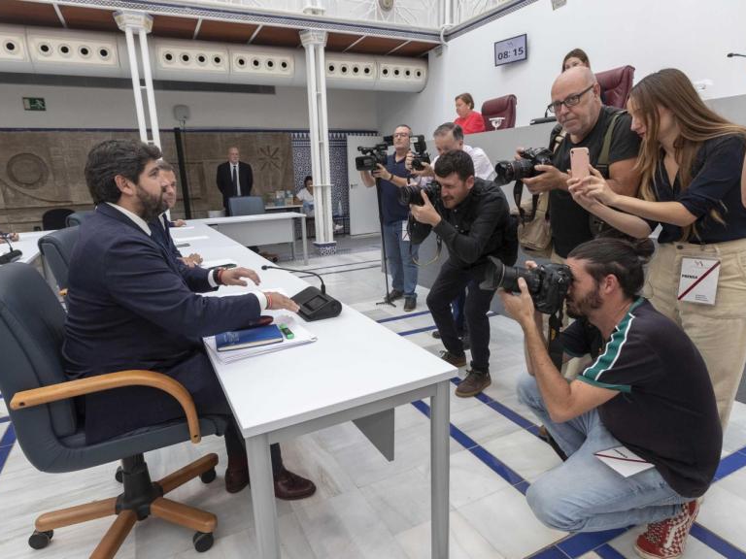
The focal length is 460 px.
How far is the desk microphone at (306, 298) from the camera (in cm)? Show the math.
Opposite edges: (262, 266), (339, 314)
Real span parallel to the image plane: about 33.6 cm
Span in pixels = sqrt((339 - 262)^2 + (314 - 266)^2) = 91 px
Depth = focal length * real span / span in pixels = 460 * 33.6 / 91 = 169.8 cm
